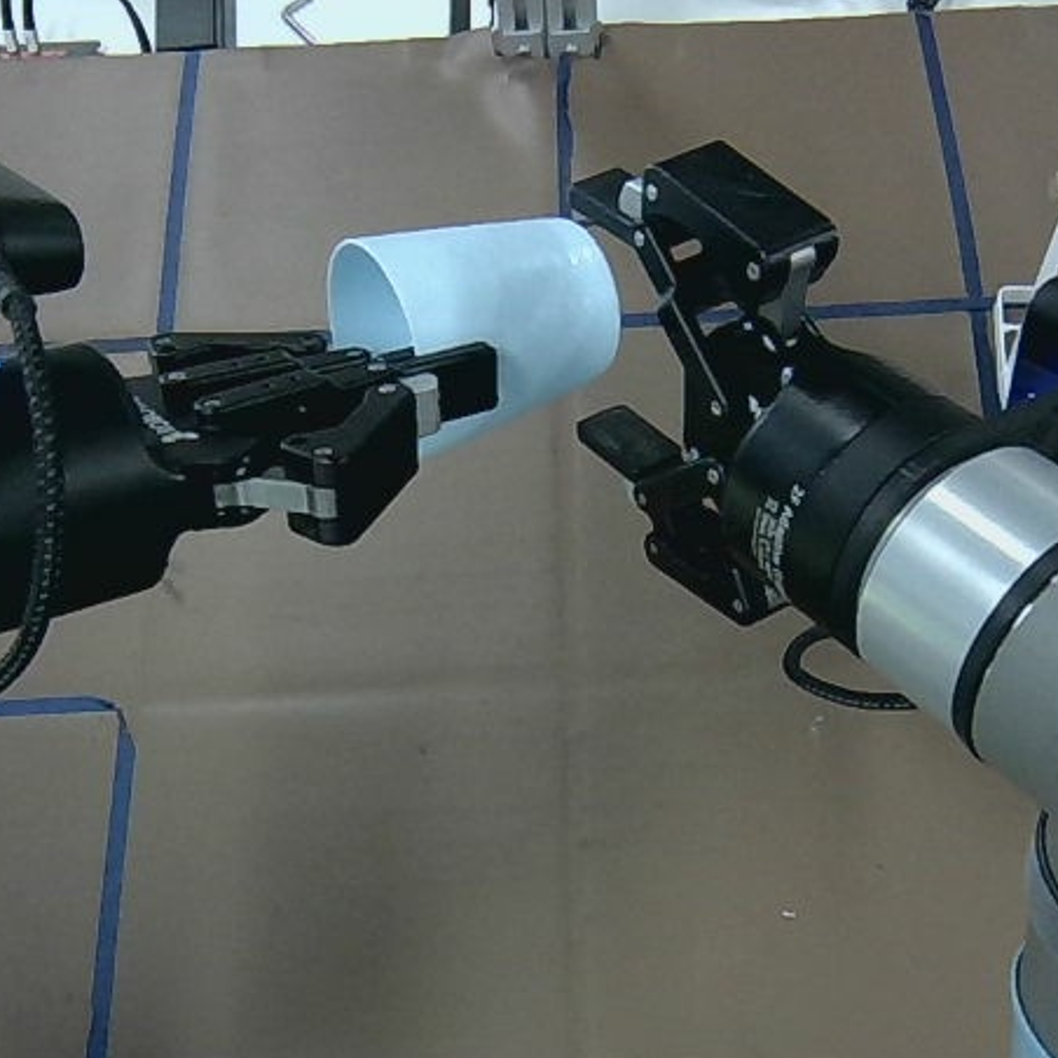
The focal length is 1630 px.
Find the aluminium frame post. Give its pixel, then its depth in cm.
(544, 5), 103.2 cm
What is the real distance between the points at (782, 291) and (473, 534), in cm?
47.1
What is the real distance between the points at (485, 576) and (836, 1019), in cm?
30.7
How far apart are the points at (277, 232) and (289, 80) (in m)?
0.127
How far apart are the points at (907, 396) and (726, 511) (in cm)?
6.1
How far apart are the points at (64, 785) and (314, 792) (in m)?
0.135
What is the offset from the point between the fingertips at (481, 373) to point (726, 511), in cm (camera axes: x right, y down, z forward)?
7.5, 5.3, -6.1
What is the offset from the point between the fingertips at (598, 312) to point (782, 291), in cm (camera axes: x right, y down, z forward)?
5.0, 1.8, -9.8
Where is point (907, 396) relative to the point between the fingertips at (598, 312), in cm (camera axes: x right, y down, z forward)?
8.3, 5.1, -11.2
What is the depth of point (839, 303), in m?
0.978
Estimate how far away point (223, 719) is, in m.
0.889
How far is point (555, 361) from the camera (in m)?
0.561
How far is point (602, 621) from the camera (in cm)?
89.8
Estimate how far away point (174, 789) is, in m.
0.873
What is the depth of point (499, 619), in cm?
90.5
